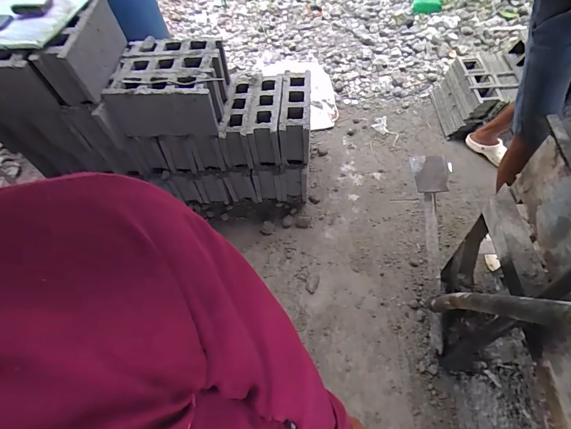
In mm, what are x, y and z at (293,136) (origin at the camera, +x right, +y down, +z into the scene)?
(34, -326, 1471)

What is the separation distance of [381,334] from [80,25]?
5.147 ft

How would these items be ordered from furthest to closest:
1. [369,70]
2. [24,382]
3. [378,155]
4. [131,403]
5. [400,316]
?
[369,70] > [378,155] > [400,316] > [131,403] > [24,382]

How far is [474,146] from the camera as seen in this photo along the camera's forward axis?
1840mm

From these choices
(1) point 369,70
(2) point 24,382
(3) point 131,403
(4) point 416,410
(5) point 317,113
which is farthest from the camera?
(1) point 369,70

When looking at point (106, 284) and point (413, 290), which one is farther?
point (413, 290)

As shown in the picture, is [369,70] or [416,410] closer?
[416,410]

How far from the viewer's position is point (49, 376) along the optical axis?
0.14 metres

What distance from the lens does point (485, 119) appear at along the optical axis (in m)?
1.82

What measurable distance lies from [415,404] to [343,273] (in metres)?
0.54

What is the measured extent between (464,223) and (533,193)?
74.4 centimetres

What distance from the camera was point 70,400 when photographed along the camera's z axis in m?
0.15

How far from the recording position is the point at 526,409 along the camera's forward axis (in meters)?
1.19

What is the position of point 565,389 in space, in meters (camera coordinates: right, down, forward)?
(0.549, 0.342, 0.693)

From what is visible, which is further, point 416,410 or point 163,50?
point 163,50

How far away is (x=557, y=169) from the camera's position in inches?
30.57

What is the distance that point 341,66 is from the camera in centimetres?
243.2

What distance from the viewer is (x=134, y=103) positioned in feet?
4.43

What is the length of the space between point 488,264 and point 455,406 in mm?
549

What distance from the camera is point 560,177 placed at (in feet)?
2.52

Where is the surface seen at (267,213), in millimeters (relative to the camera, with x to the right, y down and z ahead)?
(-89, -4, 1758)

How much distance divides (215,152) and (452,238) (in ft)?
3.66

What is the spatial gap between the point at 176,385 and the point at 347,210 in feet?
5.09
